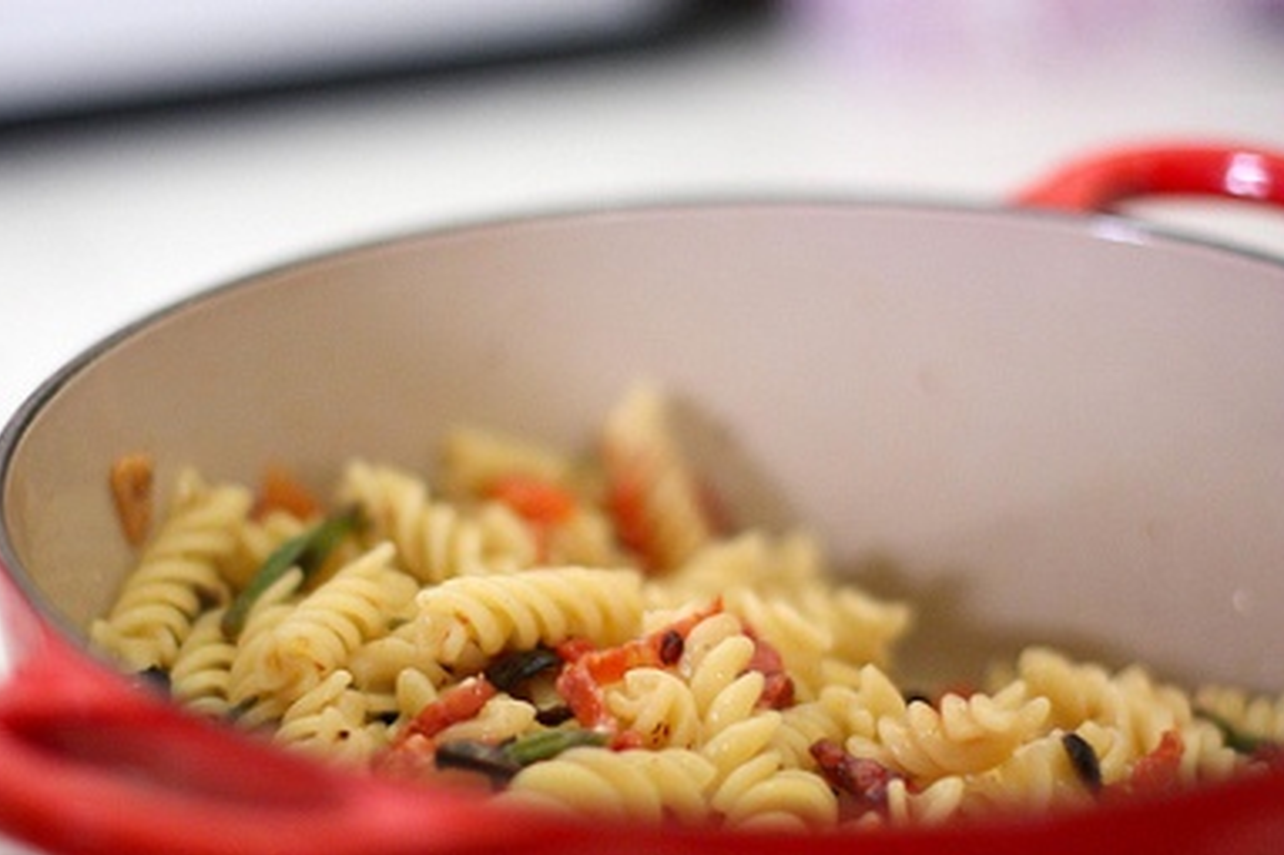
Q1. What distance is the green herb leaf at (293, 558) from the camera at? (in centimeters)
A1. Depth: 60.0 cm.

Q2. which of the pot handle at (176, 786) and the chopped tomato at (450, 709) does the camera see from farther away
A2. The chopped tomato is farther.

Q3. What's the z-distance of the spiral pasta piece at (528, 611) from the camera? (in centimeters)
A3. Looks like 55.4 cm.

